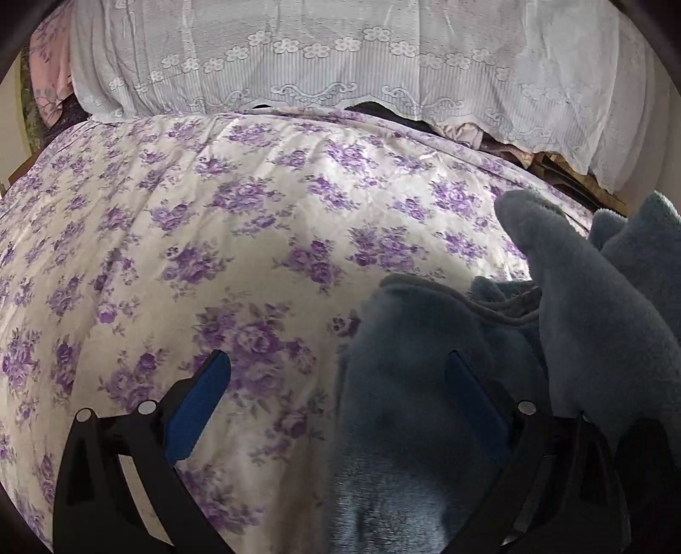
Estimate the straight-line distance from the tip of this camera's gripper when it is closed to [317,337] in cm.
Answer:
4.1

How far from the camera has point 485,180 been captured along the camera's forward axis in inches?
13.92

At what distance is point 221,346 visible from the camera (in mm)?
145

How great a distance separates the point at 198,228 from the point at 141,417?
0.189 metres

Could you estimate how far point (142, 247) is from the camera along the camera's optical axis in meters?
0.182

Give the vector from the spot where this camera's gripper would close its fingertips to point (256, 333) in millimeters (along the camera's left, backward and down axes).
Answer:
(51, -26, -1)

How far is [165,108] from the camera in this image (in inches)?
17.00

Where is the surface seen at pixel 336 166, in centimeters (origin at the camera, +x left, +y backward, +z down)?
(0.2, -30.6, -14.1)

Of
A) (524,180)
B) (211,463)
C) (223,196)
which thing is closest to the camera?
(211,463)

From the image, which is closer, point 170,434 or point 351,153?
point 170,434

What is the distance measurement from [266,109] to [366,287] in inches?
17.43

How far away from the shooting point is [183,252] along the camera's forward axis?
19.2 cm

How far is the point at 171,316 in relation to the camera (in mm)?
153

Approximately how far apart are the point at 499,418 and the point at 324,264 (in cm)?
16.9

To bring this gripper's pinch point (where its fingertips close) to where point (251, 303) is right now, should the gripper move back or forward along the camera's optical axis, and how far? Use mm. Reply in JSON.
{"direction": "forward", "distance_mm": 39}

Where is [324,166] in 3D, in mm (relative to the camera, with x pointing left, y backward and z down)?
(16, -294, -135)

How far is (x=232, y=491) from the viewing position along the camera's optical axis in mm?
93

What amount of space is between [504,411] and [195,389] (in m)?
0.105

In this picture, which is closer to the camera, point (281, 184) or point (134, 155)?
point (281, 184)

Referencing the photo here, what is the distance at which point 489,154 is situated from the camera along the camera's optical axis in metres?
0.434

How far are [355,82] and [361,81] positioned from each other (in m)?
0.014

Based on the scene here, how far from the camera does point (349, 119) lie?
0.408 metres

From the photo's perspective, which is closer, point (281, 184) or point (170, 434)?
point (170, 434)

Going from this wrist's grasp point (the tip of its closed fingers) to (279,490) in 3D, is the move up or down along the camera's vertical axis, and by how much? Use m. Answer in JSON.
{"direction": "down", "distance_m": 0.076}

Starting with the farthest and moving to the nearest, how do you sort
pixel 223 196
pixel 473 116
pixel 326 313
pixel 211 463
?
pixel 473 116 → pixel 223 196 → pixel 326 313 → pixel 211 463

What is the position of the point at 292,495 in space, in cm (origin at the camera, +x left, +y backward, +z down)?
(2.4, -10.4, 11.5)
